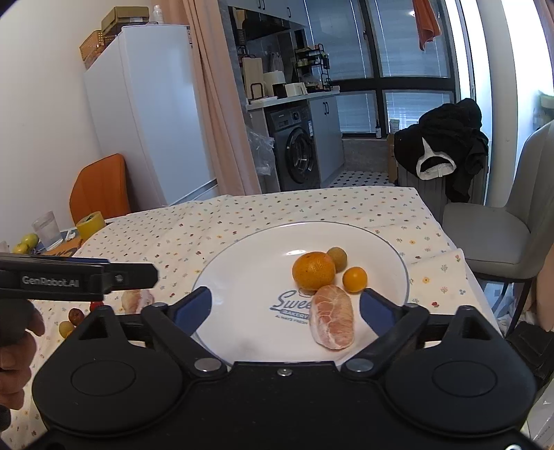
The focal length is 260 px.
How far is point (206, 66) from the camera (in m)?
1.04
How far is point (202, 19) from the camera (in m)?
0.93
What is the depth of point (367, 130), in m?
2.54
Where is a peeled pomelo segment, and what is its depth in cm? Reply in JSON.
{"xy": [331, 313], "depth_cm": 20.9}
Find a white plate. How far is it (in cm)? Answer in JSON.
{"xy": [251, 283], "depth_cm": 28.3}
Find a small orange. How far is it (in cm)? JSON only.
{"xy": [355, 278], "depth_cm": 23.8}
